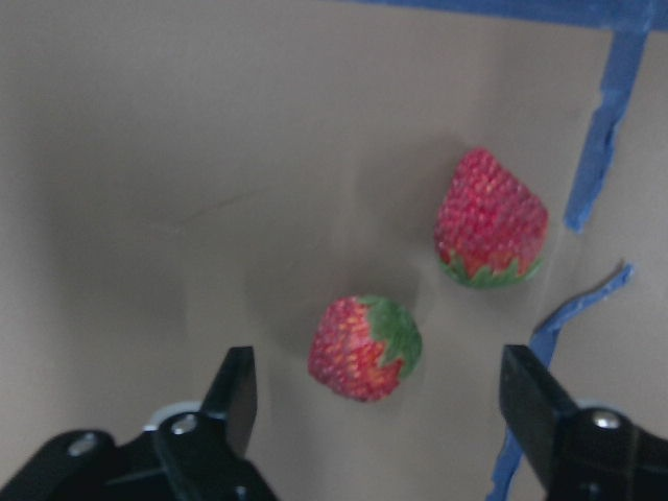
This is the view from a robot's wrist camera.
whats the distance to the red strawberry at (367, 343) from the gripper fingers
24 millimetres from the fingertips.
